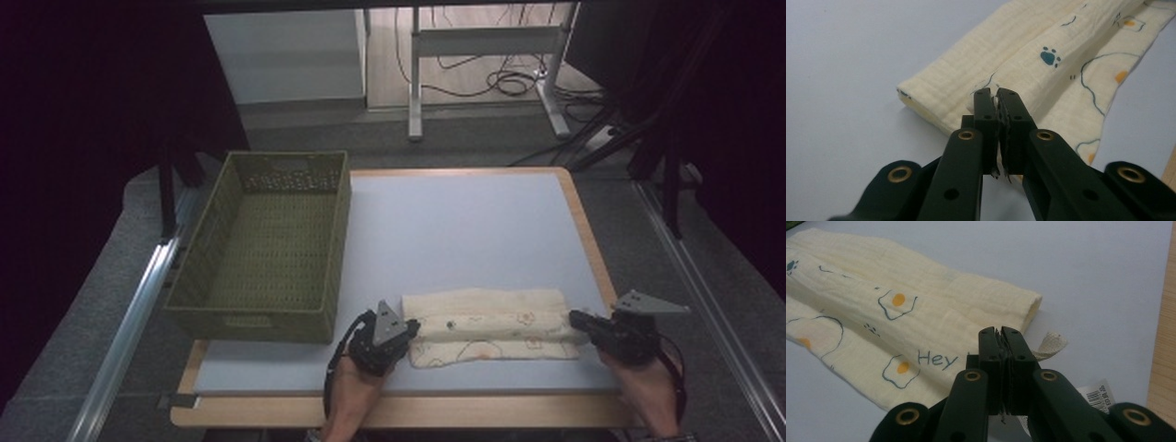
Tell me whether the spot at (1015, 114) is closer to the camera than the cloth located at (1062, 60). Format: JSON
=> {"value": true}
Tell me whether the spot at (942, 36) is closer to the camera than the spot at (1034, 132). Format: JSON
=> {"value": false}
Tell me whether the spot at (1060, 77) is closer to the camera than the spot at (1149, 73). Format: JSON
=> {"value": true}
How far away from the viewer does the spot at (1052, 85) sit, in mm? Format: JSON
=> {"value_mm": 143}
Straight-line distance, the cloth located at (1062, 60) to the spot at (1060, 77), in mm? Format: JSON
=> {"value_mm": 13}
Can you estimate how far the spot at (1034, 132) is from the spot at (942, 36), in mm? Format: JSON
=> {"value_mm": 176}
depth from camera for the spot at (821, 180)
Give it in mm. Format: JSON
=> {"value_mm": 128}
